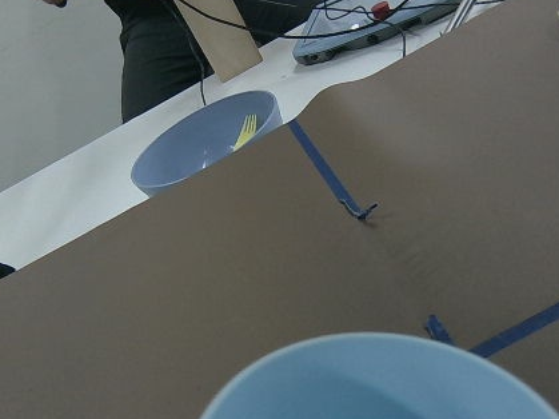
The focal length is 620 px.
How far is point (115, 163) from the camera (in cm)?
110.6
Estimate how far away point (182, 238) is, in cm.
55.2
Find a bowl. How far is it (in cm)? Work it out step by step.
Position in the image: (203, 136)
Opposite edges: (131, 178), (275, 97)
Size in the image = sqrt((275 - 131)^2 + (178 - 97)^2) = 165 px
True size: about 19.6 cm
Depth = focal length * true size / size in the image = 620 * 19.6 / 165 = 73.6 cm
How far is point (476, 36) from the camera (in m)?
0.61
